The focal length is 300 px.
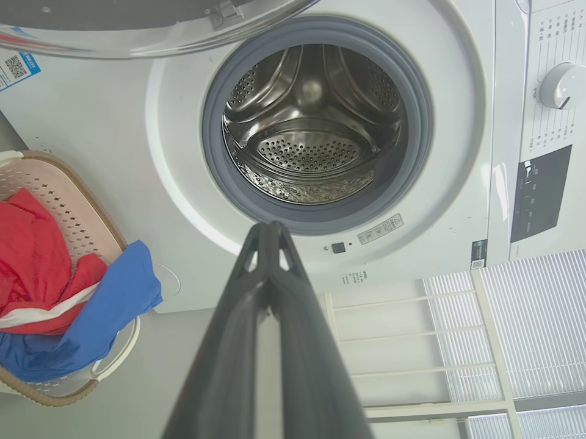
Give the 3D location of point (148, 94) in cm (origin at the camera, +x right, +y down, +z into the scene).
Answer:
(-20.7, -17.8, 40.9)

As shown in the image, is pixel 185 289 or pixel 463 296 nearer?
pixel 185 289

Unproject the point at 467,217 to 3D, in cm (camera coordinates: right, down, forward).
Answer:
(28.3, -0.3, 49.1)

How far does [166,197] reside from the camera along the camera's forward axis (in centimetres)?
50.7

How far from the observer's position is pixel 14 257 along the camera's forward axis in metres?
0.353

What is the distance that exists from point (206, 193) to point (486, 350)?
2120 mm

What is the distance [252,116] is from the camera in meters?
0.807

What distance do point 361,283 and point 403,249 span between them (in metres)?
0.108

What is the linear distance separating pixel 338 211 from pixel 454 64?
0.278 metres

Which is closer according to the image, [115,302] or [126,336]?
[115,302]

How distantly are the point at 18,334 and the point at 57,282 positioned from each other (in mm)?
79

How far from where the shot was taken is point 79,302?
1.334ft

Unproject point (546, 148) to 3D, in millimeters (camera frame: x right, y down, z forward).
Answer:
(369, -104, 430)

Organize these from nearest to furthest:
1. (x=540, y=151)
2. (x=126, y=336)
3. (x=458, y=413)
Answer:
(x=540, y=151)
(x=126, y=336)
(x=458, y=413)

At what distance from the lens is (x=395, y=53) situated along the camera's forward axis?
377 millimetres

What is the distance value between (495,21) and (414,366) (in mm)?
2111

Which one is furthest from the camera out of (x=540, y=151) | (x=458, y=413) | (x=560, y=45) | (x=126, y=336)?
(x=458, y=413)

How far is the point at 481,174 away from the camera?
1.466ft

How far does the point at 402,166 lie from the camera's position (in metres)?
0.468

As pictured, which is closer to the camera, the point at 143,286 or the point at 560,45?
the point at 560,45

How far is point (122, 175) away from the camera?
487 millimetres

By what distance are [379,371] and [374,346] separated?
166 millimetres

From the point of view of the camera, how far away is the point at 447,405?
1.868 metres
